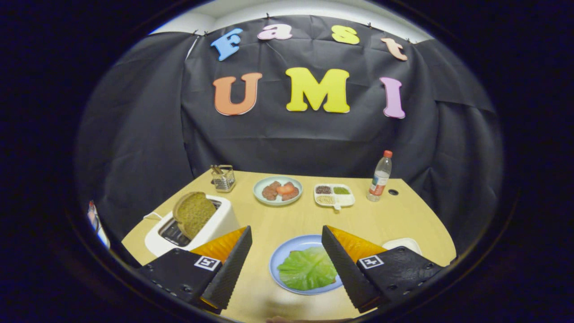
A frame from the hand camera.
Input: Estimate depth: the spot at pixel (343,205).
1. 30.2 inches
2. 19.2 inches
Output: 2
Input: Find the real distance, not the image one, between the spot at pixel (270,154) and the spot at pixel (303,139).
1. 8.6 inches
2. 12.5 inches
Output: 1
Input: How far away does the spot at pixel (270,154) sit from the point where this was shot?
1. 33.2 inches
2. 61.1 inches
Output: 1
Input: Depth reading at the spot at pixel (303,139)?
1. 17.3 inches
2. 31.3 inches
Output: 2
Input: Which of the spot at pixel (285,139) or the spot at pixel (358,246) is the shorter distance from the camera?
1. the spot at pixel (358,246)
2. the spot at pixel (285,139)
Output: 1
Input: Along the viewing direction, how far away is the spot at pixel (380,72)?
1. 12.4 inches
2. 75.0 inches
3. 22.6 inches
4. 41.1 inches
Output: 3
